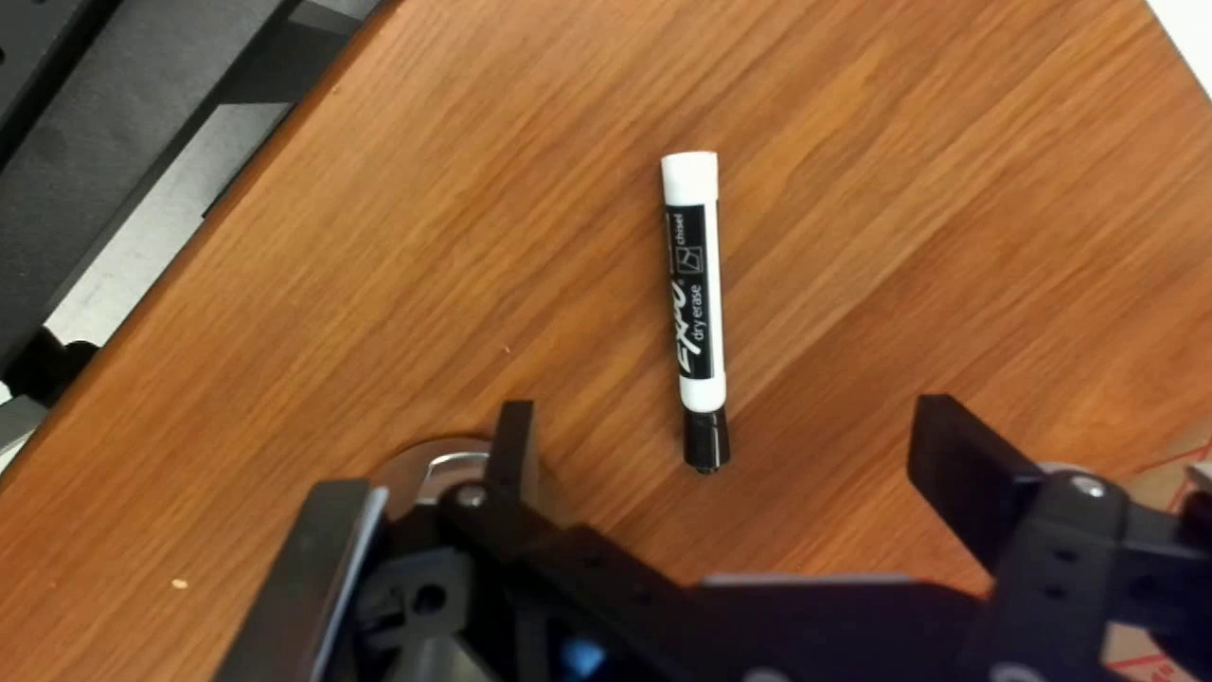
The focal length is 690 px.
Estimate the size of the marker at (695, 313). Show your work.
Actual size ≈ 12.1 cm
Edge pixels: (688, 153), (703, 472)
Size in the image = √((703 - 688)² + (472 - 153)²) = 319 px
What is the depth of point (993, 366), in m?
0.28
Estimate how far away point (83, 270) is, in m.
0.28
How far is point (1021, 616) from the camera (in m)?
0.08
